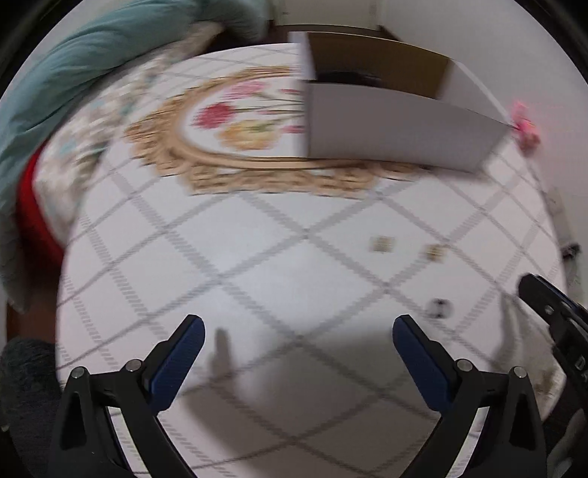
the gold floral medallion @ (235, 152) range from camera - 18.6 centimetres
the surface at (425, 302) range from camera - 13.4 centimetres
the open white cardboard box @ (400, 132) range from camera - 14.5 centimetres
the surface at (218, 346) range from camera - 12.8 centimetres
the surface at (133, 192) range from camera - 17.7 centimetres
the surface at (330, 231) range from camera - 15.5 centimetres
